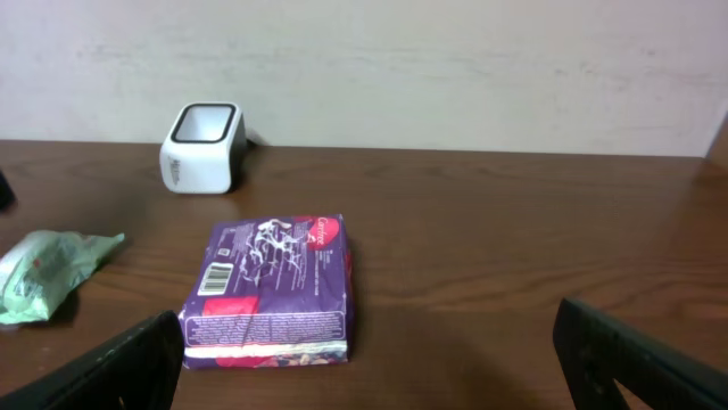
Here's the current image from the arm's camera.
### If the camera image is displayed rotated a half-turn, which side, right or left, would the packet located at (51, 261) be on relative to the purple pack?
right

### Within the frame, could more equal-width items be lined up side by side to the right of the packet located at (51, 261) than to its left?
yes

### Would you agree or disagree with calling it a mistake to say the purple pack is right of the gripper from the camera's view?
agree

